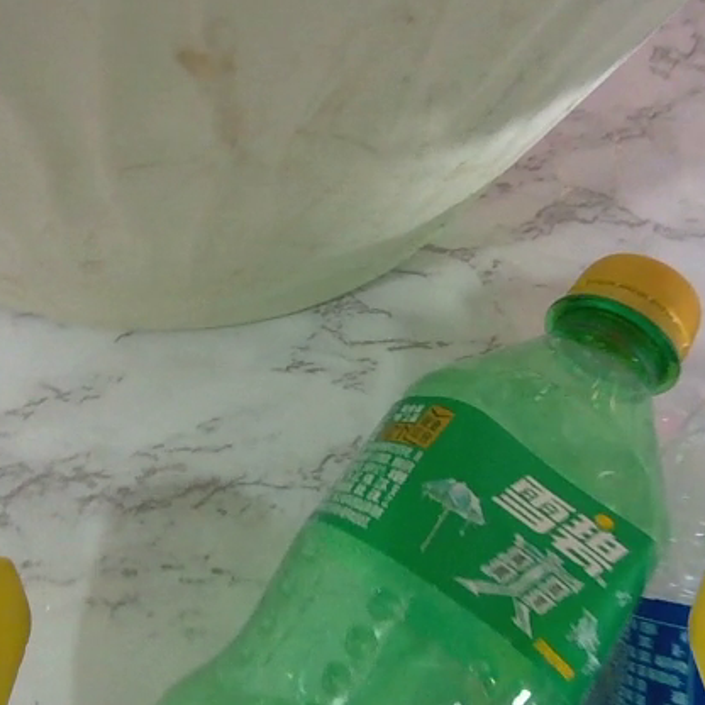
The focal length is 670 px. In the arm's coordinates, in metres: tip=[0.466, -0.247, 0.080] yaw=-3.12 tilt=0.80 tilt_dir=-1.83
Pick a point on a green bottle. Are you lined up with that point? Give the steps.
Green bottle: pixel (439, 621)
Spot straight below the gripper: (343, 593)
Offset right in the image ~ 0.014 m
Offset up in the image ~ -0.004 m
Image right, in the arm's axes = (cos(yaw), sin(yaw)) = (cos(-3.12), sin(-3.12)) = (-1.000, -0.022)
Image up, in the arm's axes = (-sin(yaw), cos(yaw)) = (0.022, -1.000)
Move = offset right * image right + offset up * image up = 0.014 * (-1.000, -0.022) + (-0.004) * (0.022, -1.000) = (-0.014, 0.004) m
New position = tip + move = (0.466, -0.247) + (-0.014, 0.004) = (0.452, -0.243) m
Distance to move = sqrt((-0.014)**2 + 0.004**2) = 0.015 m
Lined up (within 0.02 m)? 0.015 < 0.02, so yes
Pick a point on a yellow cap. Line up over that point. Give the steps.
Yellow cap: pixel (634, 282)
Spot straight below the gripper: (343, 593)
Offset right in the image ~ 0.067 m
Offset up in the image ~ 0.065 m
Image right, in the arm's axes = (cos(yaw), sin(yaw)) = (cos(-3.12), sin(-3.12)) = (-1.000, -0.022)
Image up, in the arm's axes = (-sin(yaw), cos(yaw)) = (0.022, -1.000)
Move = offset right * image right + offset up * image up = 0.067 * (-1.000, -0.022) + 0.065 * (0.022, -1.000) = (-0.066, -0.066) m
New position = tip + move = (0.466, -0.247) + (-0.066, -0.066) = (0.400, -0.313) m
Distance to move = sqrt((-0.066)**2 + (-0.066)**2) = 0.093 m
Lined up to begin with (within 0.02 m)? 0.093 >= 0.02, so no
